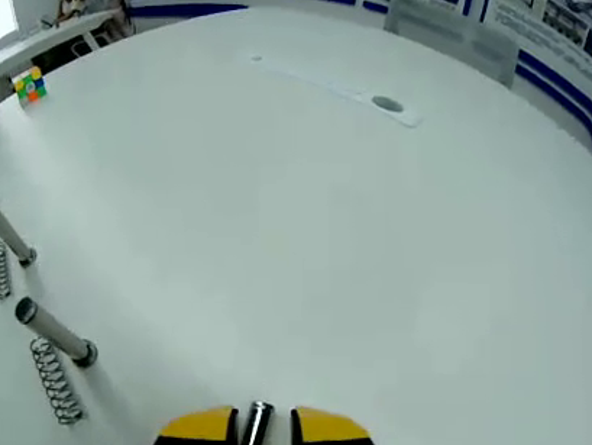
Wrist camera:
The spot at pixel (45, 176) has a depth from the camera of 8.7 inches.
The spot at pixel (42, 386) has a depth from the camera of 4.2 inches.
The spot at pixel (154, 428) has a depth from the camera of 4.3 inches.
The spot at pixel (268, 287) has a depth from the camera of 6.6 inches.
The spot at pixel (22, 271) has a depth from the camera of 6.0 inches.
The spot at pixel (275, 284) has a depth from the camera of 6.7 inches.
